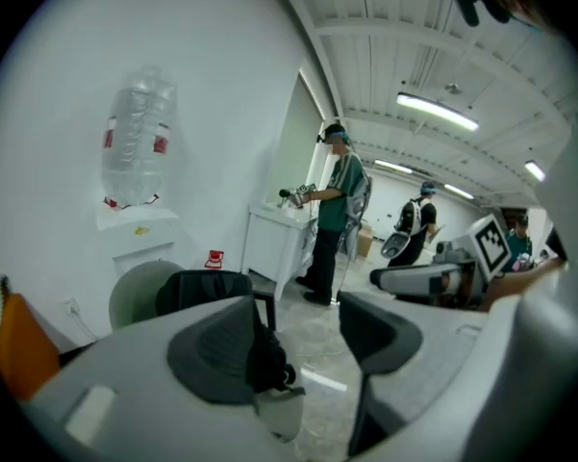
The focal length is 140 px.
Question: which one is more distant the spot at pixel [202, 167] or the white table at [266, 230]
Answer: The white table at [266, 230]

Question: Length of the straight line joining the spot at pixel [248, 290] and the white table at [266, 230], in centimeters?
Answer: 93.6 cm

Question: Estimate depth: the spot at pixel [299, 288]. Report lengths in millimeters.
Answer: 1576 mm

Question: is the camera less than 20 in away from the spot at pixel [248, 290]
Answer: Yes

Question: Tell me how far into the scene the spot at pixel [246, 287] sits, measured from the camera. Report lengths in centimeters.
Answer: 34.1 cm

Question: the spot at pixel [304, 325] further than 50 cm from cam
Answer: Yes

